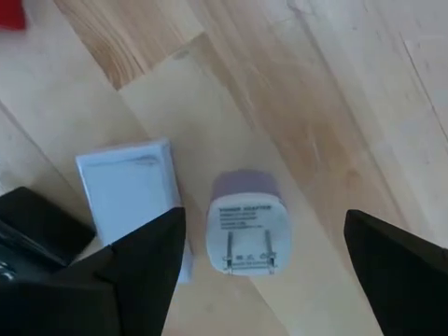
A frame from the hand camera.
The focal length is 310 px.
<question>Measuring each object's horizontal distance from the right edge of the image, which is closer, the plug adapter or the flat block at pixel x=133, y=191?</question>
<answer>the plug adapter</answer>
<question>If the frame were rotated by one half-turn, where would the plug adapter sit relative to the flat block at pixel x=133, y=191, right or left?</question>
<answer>left</answer>
